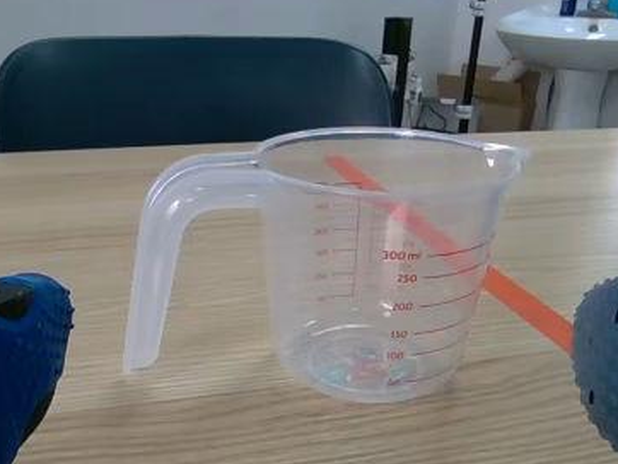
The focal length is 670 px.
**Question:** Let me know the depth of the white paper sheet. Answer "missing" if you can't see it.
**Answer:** missing

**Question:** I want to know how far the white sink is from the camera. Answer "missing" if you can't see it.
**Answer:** 2339 mm.

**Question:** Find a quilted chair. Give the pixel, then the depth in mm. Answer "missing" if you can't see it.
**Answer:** missing

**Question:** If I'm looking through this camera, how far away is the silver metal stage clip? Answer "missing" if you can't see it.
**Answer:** missing

